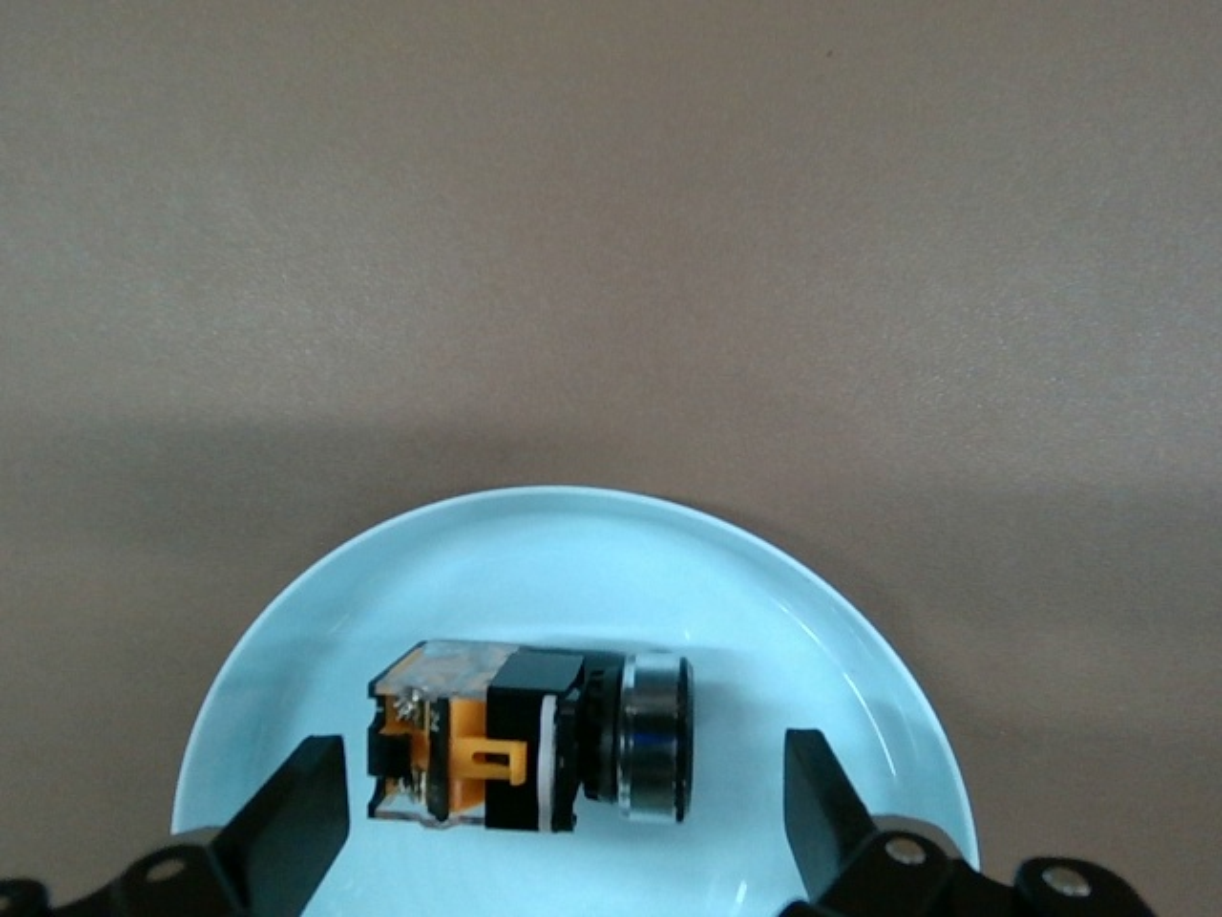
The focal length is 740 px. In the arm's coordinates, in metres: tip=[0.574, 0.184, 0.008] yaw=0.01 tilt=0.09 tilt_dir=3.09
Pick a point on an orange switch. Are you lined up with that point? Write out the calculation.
Orange switch: at (531, 759)
Going straight down, the gripper lands at: (570, 746)
Gap right in the image ≈ -0.005 m
Gap up in the image ≈ 0.005 m
Image right, in the arm's axes = (cos(yaw), sin(yaw)) = (cos(0.01), sin(0.01)) = (1.000, 0.010)
Image up, in the arm's axes = (-sin(yaw), cos(yaw)) = (-0.010, 1.000)
Move = gap right × image right + gap up × image up = -0.005 × (1.000, 0.010) + 0.005 × (-0.010, 1.000) = (-0.005, 0.005) m
New position = tip + move = (0.574, 0.184) + (-0.005, 0.005) = (0.569, 0.189) m
Distance to move = √((-0.005)² + 0.005²) = 0.007 m
Lined up (within 0.02 m)? 0.007 < 0.02, so yes
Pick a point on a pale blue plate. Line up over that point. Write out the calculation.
Pale blue plate: at (270, 669)
Going straight down, the gripper lands at: (570, 746)
Gap right in the image ≈ -0.075 m
Gap up in the image ≈ 0.013 m
Image right, in the arm's axes = (cos(yaw), sin(yaw)) = (cos(0.01), sin(0.01)) = (1.000, 0.010)
Image up, in the arm's axes = (-sin(yaw), cos(yaw)) = (-0.010, 1.000)
Move = gap right × image right + gap up × image up = -0.075 × (1.000, 0.010) + 0.013 × (-0.010, 1.000) = (-0.075, 0.012) m
New position = tip + move = (0.574, 0.184) + (-0.075, 0.012) = (0.499, 0.196) m
Distance to move = √((-0.075)² + 0.012²) = 0.076 m
Lined up already (within 0.02 m)? 0.076 ≥ 0.02, so no
